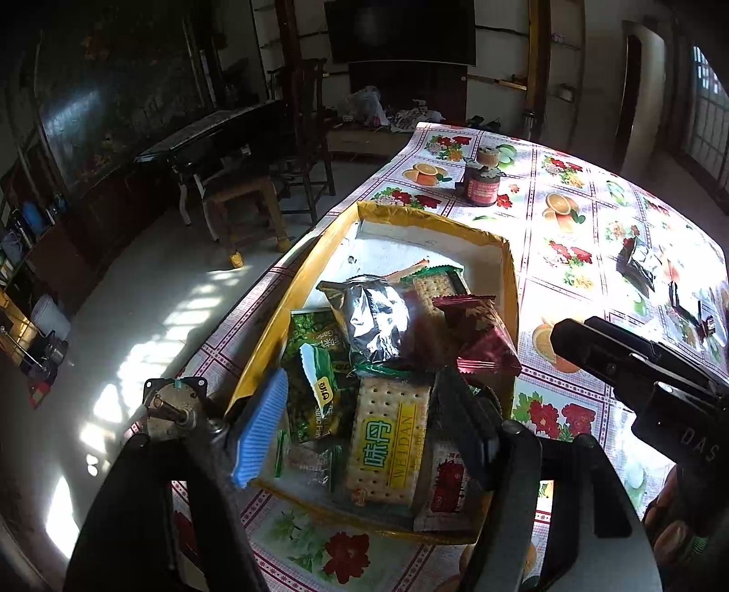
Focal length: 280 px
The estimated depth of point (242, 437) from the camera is 7.3 cm.
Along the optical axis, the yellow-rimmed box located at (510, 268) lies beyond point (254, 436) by 17.4 cm.
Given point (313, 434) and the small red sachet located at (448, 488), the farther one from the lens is point (313, 434).
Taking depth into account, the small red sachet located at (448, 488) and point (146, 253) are 243.6 cm apart.
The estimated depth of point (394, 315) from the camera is 21.7 cm.
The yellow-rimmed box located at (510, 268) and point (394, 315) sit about 13.6 cm from each other.
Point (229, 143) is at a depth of 129.9 cm.
